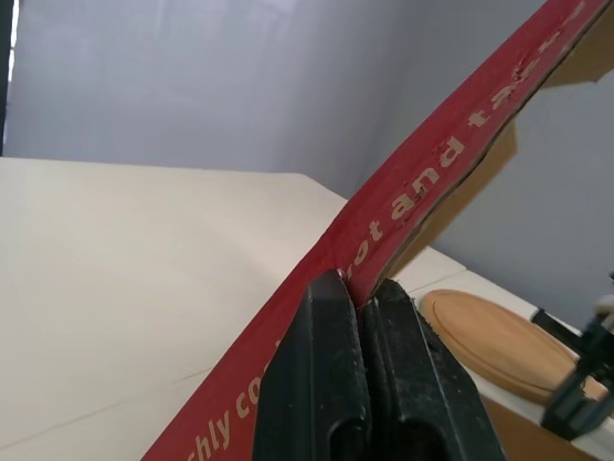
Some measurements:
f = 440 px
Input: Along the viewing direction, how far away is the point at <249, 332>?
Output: about 120 millimetres
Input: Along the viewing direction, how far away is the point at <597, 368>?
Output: about 274 millimetres
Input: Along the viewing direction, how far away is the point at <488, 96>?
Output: about 95 millimetres
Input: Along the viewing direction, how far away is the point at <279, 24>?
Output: about 880 millimetres
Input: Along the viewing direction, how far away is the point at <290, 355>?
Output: about 66 millimetres
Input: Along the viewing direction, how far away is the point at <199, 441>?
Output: about 118 millimetres
